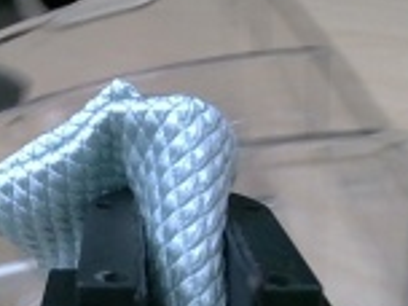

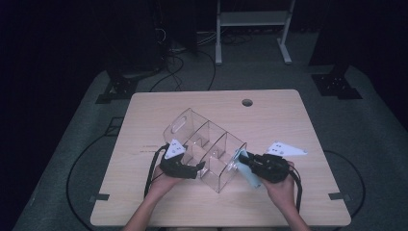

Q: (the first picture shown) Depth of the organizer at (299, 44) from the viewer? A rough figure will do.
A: roughly 48 cm
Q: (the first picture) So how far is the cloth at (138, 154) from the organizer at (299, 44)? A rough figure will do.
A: roughly 40 cm
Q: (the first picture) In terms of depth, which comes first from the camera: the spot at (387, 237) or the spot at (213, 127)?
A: the spot at (213, 127)
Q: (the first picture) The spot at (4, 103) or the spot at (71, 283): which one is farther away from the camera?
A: the spot at (4, 103)
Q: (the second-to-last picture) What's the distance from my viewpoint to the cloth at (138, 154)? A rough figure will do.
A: roughly 9 cm
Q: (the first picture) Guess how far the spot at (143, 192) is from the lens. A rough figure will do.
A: roughly 9 cm
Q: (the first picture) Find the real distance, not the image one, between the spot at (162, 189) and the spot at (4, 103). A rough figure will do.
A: roughly 20 cm
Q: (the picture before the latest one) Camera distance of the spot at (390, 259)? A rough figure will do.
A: roughly 29 cm
